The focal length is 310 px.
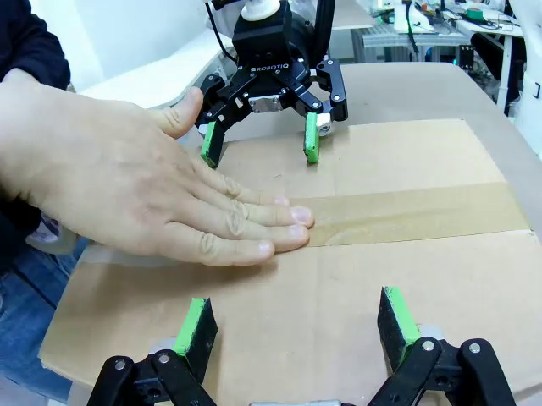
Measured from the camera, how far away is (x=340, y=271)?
0.17 metres

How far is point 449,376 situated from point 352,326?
6.8cm

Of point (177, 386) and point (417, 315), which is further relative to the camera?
point (417, 315)

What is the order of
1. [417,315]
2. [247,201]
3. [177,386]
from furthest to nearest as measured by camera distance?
[247,201], [417,315], [177,386]

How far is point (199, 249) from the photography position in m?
0.18

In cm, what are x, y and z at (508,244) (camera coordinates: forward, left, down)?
(15.6, -16.0, 2.3)

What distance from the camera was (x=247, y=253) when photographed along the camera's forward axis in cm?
18.8

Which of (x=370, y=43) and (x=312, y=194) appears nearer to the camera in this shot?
(x=312, y=194)

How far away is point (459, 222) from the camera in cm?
17.7

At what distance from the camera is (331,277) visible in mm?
172

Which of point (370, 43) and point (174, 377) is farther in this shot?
point (370, 43)

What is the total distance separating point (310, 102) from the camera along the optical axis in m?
0.28

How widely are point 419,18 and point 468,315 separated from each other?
150.4 centimetres

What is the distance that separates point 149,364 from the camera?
9.6cm

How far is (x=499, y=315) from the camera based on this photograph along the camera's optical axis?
0.13 meters

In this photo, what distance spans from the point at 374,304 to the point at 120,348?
15.6cm

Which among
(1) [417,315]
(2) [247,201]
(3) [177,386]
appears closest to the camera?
(3) [177,386]

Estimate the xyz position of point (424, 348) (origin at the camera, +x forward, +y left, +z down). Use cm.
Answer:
(8.7, -5.4, 4.7)

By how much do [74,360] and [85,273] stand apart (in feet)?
0.26

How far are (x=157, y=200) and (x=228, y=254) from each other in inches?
2.12

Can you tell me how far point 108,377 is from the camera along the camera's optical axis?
8.4cm

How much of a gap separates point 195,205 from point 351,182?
0.12m

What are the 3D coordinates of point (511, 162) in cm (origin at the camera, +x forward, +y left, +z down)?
(32.4, -34.3, -6.5)
